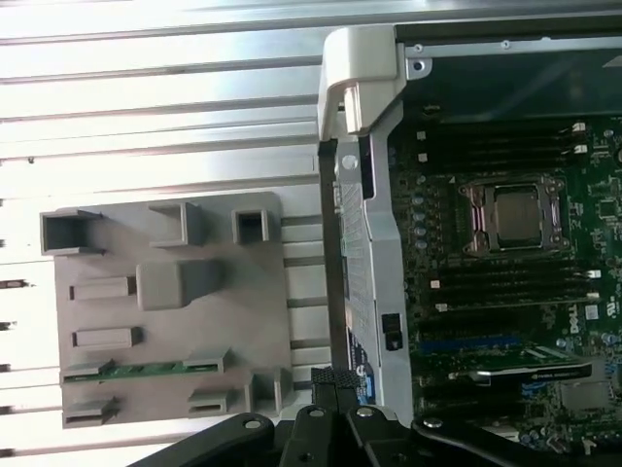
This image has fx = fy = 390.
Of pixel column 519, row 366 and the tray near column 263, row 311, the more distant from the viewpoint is the tray near column 263, row 311.
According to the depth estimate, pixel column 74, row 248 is 0.33 m from the camera.
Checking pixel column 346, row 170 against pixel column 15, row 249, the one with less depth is pixel column 346, row 170.
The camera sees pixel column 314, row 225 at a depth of 0.38 m.
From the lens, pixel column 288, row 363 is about 0.36 m away.
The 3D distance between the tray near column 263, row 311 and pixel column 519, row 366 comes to 0.22 m.
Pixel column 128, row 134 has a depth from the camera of 0.38 m.
